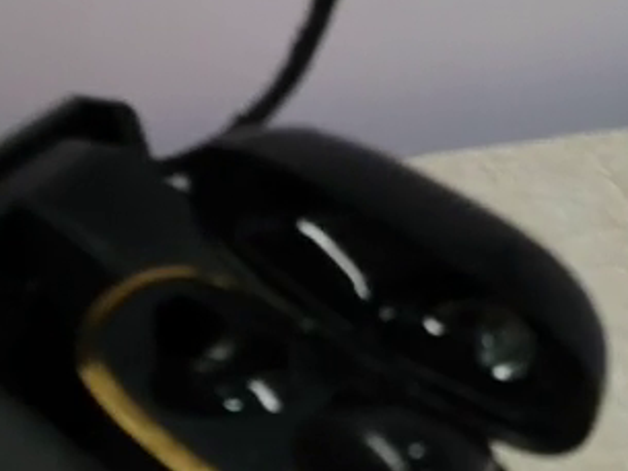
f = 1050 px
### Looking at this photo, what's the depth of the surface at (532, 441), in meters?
approx. 0.107 m

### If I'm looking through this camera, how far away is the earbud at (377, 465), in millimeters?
approx. 97 mm

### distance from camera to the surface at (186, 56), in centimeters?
approx. 64.8 cm

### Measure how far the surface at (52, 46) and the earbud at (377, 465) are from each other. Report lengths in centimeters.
approx. 55.4 cm

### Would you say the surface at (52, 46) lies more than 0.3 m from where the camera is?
yes

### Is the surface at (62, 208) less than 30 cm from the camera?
yes

